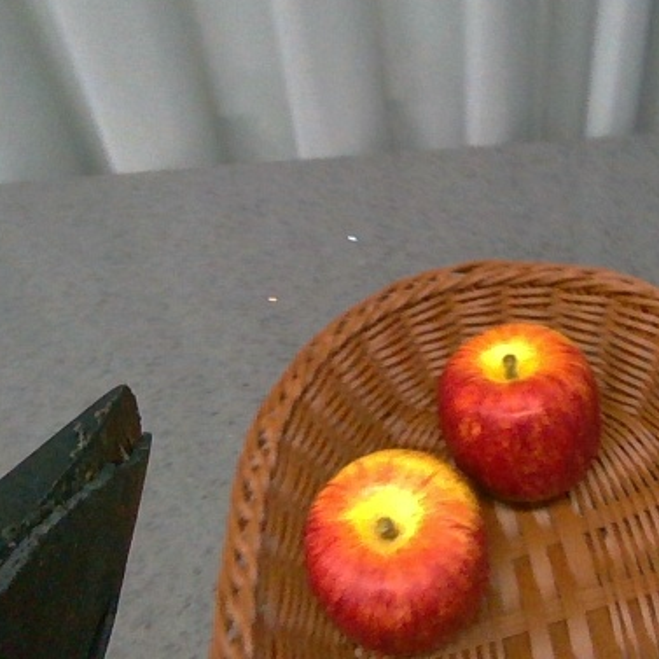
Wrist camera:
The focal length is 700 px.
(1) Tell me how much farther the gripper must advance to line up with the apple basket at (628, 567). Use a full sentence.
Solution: The fingertips would come level with the apple basket at (628, 567) after a forward move of 4.2 inches.
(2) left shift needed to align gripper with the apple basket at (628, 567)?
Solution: no
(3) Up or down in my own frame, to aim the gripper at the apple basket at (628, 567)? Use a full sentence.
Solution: In the gripper's frame, the vertical direction toward the apple basket at (628, 567) is down.
